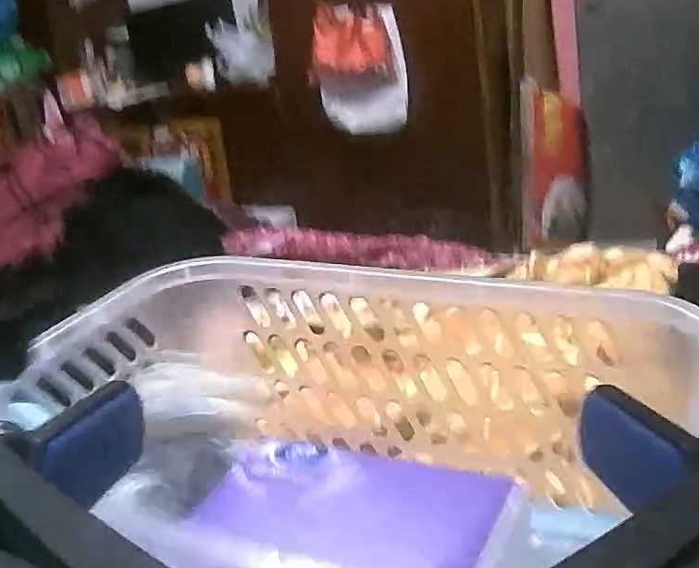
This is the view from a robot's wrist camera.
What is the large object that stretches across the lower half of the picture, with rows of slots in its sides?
A translucent plastic basket.
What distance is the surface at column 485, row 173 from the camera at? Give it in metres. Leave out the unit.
2.4
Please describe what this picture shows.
A gripper with two dark blue pads is positioned over a slotted plastic basket holding a flat purple item and some clear plastic, in a cluttered room with fabrics and dark brown furniture behind.
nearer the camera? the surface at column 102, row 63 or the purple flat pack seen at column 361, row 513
purple flat pack seen at column 361, row 513
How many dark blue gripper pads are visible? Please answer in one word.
Two
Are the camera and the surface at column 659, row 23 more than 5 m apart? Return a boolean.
False
